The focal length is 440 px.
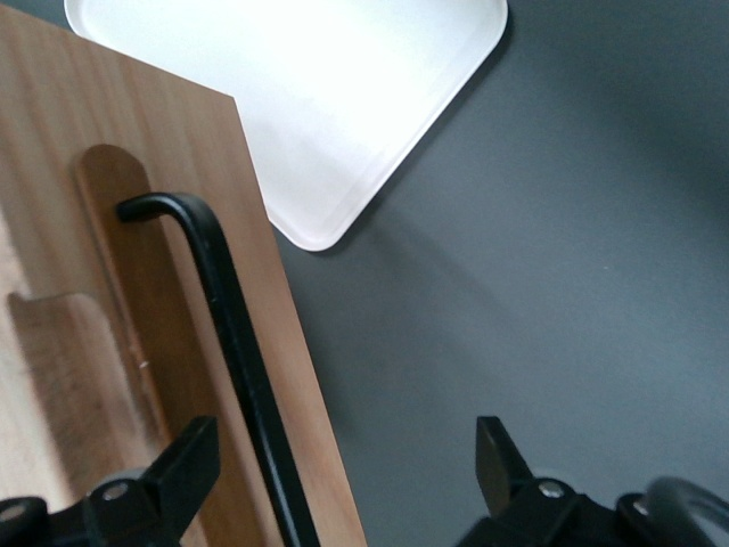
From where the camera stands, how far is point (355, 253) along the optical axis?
41.3cm

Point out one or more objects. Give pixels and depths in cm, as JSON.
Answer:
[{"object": "black handle", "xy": [234, 341], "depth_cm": 14.1}, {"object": "cream tray", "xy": [306, 91], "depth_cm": 39.7}]

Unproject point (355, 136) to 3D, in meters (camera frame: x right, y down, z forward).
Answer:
(-0.013, -0.123, 0.391)

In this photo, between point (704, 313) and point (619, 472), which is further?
point (619, 472)

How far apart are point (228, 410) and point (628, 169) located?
0.332 m

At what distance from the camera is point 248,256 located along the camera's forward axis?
0.714 ft

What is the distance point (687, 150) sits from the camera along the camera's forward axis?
0.324 metres

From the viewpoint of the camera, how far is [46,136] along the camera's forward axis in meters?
0.133

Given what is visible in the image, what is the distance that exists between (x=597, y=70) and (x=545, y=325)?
20.6 centimetres

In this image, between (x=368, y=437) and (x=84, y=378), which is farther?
(x=368, y=437)

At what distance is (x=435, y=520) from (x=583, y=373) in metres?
0.211

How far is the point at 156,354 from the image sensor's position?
149 mm

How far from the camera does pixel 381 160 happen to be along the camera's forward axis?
388mm

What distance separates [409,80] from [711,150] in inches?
9.25

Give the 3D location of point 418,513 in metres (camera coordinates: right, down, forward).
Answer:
(0.049, 0.243, 0.443)

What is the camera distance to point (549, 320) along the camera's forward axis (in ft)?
1.223

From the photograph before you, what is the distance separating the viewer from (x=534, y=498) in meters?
0.092

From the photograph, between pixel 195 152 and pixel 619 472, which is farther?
pixel 619 472
